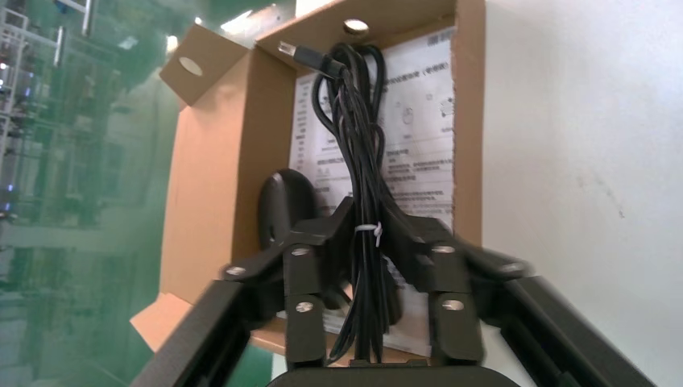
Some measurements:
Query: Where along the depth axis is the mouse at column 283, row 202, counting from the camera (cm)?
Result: 24.5
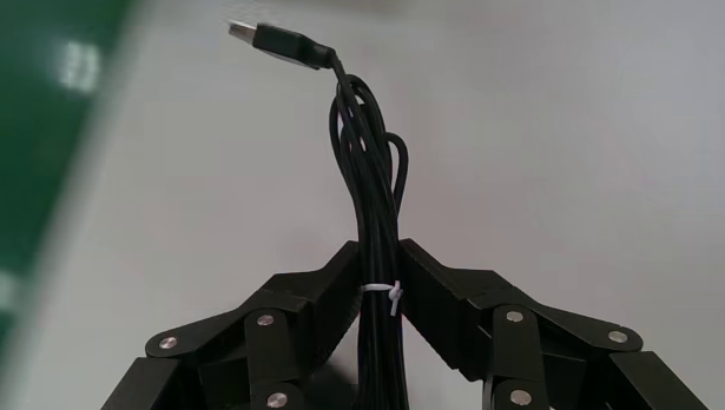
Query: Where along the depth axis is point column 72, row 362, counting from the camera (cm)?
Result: 30.0
